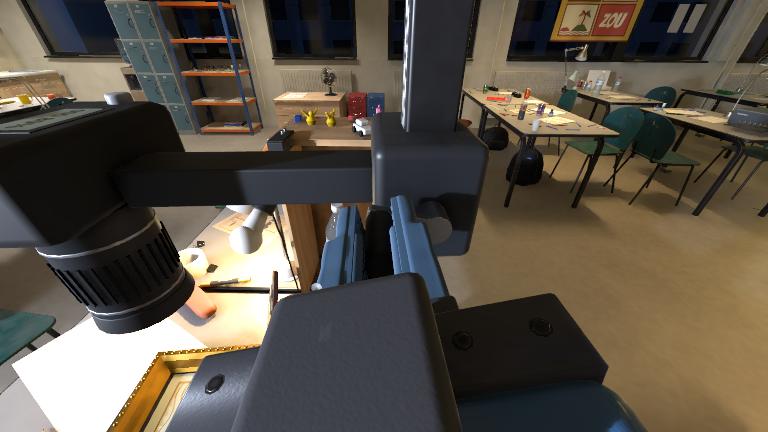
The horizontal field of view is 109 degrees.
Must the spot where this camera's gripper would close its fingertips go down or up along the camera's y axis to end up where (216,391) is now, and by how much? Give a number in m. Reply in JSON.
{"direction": "down", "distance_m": 0.039}

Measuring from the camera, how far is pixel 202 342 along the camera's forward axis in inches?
28.69

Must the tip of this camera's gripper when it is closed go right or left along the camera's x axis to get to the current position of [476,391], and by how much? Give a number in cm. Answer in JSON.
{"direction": "right", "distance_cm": 2.1}

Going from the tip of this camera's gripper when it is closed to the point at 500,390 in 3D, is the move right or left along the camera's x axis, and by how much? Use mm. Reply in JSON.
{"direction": "right", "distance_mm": 26}

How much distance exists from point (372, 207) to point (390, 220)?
0.015 metres

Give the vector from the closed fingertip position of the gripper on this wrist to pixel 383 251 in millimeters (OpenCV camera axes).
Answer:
(3, 13, -31)

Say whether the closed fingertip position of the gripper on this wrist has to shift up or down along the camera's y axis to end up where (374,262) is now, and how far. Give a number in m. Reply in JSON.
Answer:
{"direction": "down", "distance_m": 0.018}

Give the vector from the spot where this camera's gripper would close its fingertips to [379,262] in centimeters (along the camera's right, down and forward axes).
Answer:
(0.1, 1.8, -2.9)

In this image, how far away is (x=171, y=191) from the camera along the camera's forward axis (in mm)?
203

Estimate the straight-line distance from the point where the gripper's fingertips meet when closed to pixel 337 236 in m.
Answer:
0.035

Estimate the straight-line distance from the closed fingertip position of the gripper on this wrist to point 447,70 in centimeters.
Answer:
10.3

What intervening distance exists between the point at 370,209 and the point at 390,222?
1.6cm

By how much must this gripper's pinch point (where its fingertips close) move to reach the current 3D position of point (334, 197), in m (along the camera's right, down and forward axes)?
(-0.035, -0.017, 0.055)

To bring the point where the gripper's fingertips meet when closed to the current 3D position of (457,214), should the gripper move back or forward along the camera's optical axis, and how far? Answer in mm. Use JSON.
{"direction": "forward", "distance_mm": 33}

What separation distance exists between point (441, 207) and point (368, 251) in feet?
0.218

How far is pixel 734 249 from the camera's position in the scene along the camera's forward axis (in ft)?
7.303

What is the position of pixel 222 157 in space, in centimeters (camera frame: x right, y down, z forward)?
(-12.6, -4.6, 21.6)

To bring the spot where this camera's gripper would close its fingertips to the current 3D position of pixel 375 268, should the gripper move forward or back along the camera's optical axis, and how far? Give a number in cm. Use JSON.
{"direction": "back", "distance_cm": 2.7}

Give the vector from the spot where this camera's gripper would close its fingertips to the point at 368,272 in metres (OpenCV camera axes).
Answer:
(-0.005, 0.024, -0.026)

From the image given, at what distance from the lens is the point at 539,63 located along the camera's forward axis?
15.035 ft
